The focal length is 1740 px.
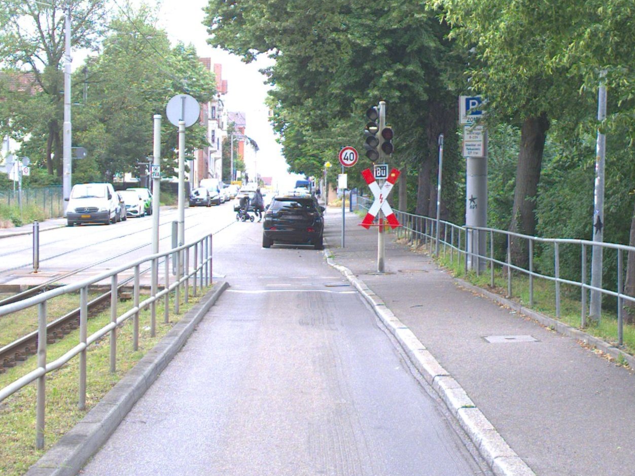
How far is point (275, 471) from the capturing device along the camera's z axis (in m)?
10.1

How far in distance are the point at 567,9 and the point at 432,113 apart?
32.2 m

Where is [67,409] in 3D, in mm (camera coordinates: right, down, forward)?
(-1817, 1239, 12658)

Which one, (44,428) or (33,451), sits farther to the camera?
(44,428)

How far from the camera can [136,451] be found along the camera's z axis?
10898 mm

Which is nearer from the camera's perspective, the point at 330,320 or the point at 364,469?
the point at 364,469

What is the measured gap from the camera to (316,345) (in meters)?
18.6

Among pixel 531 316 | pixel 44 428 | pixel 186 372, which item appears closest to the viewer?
pixel 44 428

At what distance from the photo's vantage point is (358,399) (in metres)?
13.8

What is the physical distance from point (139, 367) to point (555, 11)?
183 inches

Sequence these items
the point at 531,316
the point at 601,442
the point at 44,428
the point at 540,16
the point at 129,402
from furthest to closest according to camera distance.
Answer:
1. the point at 531,316
2. the point at 540,16
3. the point at 129,402
4. the point at 44,428
5. the point at 601,442

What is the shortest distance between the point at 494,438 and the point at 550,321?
31.6ft

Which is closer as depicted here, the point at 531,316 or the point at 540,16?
the point at 540,16

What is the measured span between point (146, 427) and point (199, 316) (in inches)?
370

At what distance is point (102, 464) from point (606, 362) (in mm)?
6906

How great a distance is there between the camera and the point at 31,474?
9507 millimetres

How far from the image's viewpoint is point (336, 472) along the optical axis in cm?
1007

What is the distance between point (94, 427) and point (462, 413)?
2.82 metres

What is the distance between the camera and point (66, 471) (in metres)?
9.13

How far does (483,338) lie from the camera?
18.7 m

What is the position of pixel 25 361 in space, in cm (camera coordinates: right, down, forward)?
(-353, 148, 2104)

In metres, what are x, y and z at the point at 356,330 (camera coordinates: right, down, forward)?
(0.48, 1.11, 21.08)

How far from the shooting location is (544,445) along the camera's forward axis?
10768mm
